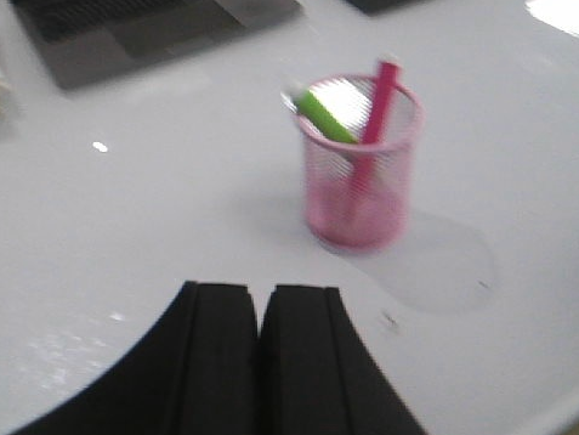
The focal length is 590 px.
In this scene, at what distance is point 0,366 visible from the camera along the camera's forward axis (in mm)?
387

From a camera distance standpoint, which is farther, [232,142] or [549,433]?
[232,142]

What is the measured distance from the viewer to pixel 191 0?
728 millimetres

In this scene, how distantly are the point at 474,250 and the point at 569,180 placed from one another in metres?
0.121

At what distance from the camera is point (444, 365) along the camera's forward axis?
1.266ft

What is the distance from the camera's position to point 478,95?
0.595m

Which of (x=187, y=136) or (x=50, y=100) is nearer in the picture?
(x=187, y=136)

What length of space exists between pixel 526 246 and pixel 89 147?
0.383 meters

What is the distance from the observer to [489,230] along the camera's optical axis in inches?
18.34

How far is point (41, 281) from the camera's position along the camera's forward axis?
0.436 m

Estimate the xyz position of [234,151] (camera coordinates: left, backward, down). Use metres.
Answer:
(0.050, -0.539, -0.060)

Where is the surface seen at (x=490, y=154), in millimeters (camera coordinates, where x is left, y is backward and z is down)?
(-176, -530, -55)

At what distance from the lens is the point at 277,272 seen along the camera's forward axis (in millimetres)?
437

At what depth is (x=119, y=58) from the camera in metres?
0.638

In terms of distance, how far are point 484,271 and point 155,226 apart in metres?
0.251

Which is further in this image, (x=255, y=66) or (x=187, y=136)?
(x=255, y=66)

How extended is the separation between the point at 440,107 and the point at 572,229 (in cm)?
17.7

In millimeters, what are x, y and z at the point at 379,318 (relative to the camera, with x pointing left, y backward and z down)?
(-60, -410, 68)

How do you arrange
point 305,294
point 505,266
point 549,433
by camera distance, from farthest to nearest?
point 505,266
point 549,433
point 305,294

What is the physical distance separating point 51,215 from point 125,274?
97 mm

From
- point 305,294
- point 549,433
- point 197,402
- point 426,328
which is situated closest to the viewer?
point 197,402

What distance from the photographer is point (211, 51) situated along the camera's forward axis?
2.184ft

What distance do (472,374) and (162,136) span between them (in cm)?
33.9
